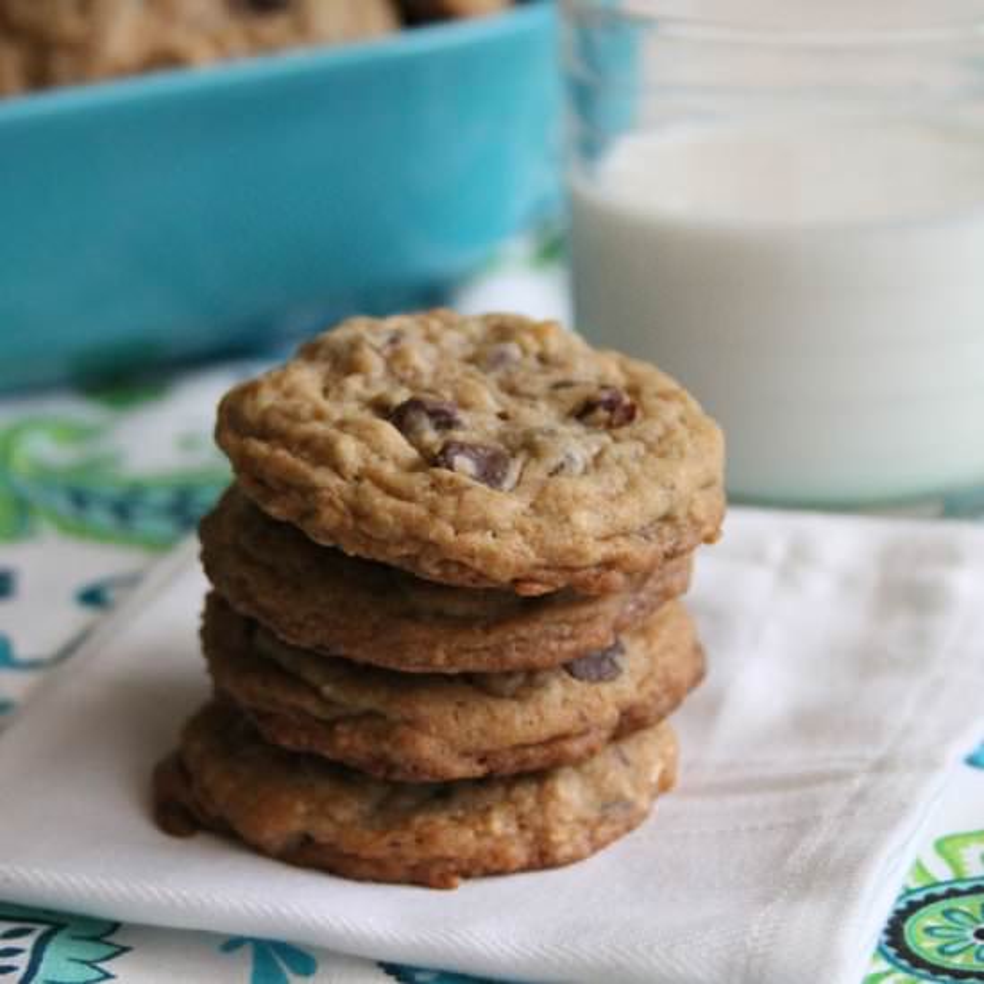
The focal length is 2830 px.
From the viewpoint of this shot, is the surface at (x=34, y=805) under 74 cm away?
yes
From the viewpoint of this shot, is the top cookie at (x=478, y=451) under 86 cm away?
yes
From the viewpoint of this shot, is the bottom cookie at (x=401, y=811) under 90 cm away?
yes
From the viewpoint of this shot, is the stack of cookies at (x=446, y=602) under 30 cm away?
no
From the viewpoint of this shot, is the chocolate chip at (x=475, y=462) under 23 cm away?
no
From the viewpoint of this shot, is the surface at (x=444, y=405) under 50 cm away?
yes
